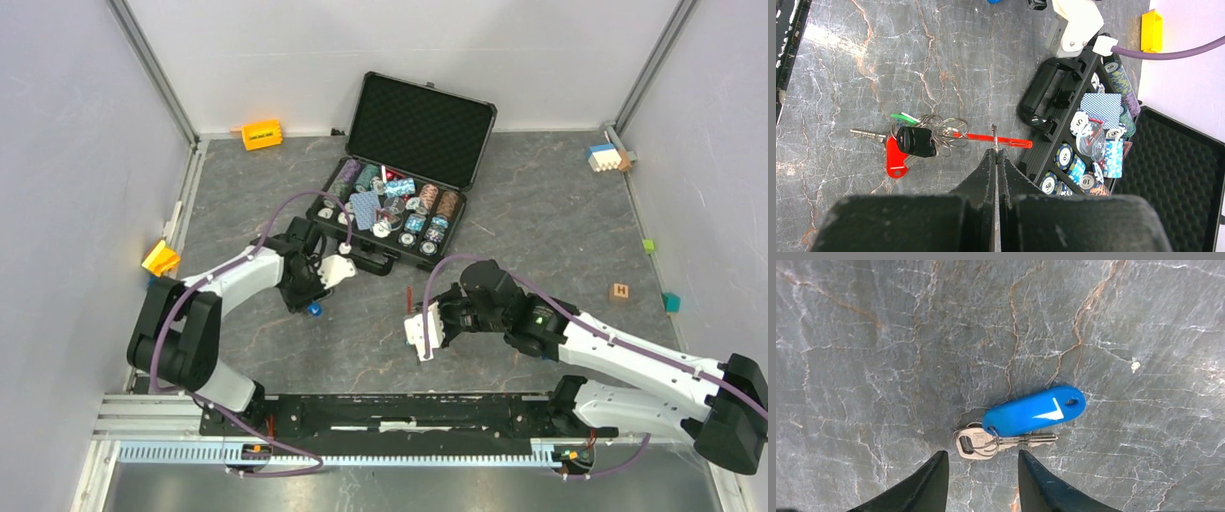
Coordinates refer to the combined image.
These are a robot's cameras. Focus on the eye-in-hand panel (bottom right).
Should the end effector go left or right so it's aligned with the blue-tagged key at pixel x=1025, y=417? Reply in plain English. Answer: Right, no doubt.
